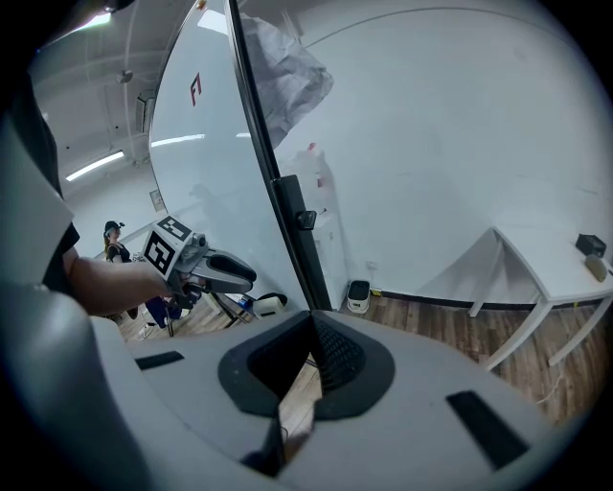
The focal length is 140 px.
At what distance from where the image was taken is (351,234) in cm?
114.4

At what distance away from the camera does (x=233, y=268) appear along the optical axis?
0.881ft

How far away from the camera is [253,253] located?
295 mm

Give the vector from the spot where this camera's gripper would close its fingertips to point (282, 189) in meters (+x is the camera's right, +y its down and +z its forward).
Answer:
(-0.023, -0.113, 0.051)

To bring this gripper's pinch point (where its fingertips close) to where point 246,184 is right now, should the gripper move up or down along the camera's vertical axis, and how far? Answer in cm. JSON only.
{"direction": "up", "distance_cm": 14.2}

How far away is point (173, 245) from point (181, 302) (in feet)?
0.411

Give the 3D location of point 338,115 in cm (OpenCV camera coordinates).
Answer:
(20.3, -84.3, 77.1)

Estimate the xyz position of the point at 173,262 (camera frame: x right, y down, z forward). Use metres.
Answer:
(-0.196, 0.030, 0.165)

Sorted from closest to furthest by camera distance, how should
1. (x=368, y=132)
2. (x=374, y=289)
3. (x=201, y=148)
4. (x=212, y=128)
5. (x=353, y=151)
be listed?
(x=212, y=128) < (x=201, y=148) < (x=368, y=132) < (x=353, y=151) < (x=374, y=289)

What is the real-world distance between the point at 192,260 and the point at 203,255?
0.031 meters

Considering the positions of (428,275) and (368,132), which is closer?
(368,132)

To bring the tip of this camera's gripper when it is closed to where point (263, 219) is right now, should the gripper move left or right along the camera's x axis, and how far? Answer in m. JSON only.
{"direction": "left", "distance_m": 0.064}

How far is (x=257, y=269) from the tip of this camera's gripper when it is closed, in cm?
24.6

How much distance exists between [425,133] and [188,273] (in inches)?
45.59

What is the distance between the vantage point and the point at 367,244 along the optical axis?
1.106 meters

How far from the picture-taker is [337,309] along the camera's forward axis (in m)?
1.234

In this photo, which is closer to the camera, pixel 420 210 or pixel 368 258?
pixel 420 210

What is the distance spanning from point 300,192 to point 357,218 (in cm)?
96.5

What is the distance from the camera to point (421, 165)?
67.1 cm

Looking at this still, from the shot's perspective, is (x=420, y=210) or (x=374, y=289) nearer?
(x=420, y=210)

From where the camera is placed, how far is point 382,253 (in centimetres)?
107.2

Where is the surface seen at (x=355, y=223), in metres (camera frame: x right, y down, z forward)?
(0.370, -0.140, 1.081)

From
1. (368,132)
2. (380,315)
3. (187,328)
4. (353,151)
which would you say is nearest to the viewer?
(368,132)

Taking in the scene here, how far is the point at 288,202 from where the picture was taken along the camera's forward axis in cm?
16.5

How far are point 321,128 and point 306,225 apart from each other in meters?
1.052

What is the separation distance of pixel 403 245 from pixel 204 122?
120.6cm

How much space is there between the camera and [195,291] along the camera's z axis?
21.3 cm
